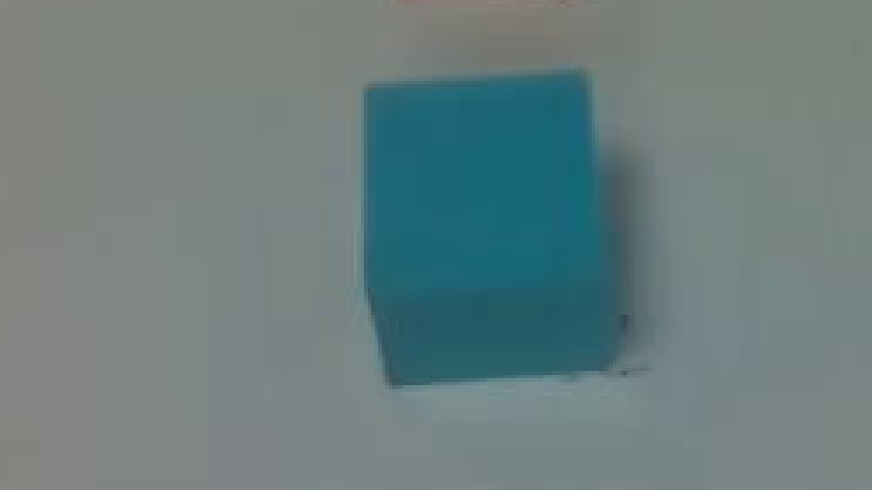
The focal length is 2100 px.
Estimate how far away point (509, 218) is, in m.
0.358
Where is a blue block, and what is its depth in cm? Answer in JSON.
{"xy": [488, 229], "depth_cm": 35.7}
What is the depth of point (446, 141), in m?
0.367
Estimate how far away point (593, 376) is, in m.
0.385
